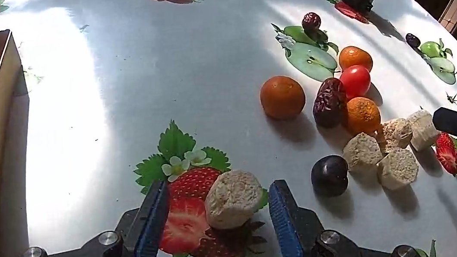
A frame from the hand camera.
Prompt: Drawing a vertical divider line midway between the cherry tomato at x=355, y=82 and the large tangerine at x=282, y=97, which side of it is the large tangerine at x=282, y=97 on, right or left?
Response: left

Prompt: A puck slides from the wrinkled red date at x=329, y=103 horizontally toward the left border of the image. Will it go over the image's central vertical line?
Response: yes

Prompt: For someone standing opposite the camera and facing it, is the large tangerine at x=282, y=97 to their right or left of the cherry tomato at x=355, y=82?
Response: right

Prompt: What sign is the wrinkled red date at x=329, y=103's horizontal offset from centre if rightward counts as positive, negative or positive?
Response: positive

